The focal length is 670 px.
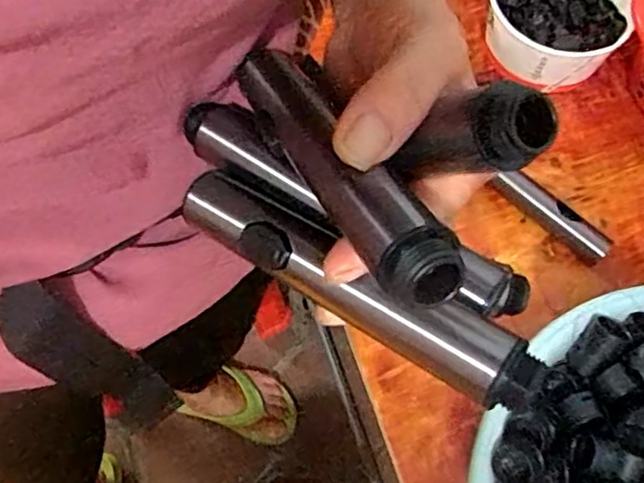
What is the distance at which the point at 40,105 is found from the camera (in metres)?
0.199

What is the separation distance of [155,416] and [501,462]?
2.793 feet

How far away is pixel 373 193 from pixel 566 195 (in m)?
0.421

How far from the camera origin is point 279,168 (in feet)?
0.899

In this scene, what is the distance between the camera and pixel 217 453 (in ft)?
3.693

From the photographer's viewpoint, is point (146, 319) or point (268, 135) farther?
point (146, 319)

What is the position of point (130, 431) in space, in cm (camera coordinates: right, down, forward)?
(-31.9, 31.6, 110.9)

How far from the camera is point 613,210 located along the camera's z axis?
0.572 m

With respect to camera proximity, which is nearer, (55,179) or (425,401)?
(55,179)

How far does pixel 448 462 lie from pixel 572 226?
0.213 meters

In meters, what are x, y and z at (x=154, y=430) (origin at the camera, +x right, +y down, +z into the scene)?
(-0.282, 0.318, 1.121)

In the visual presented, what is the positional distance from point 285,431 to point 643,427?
78.2 centimetres

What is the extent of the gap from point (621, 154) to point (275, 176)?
438 mm

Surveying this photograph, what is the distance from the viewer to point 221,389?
42.77 inches

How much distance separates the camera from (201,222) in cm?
27.1

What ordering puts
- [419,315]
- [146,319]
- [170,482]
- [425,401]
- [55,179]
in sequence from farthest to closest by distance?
[170,482]
[425,401]
[146,319]
[55,179]
[419,315]

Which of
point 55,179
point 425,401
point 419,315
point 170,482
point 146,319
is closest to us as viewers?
point 419,315

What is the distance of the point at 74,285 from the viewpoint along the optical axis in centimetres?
31.4

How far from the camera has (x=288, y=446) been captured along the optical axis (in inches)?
44.61

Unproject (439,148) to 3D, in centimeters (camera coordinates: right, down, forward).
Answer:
(3.6, -2.9, 20.6)

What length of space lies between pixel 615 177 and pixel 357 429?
26.84 inches

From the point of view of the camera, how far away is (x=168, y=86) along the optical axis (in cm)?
24.5

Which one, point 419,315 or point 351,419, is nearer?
point 419,315
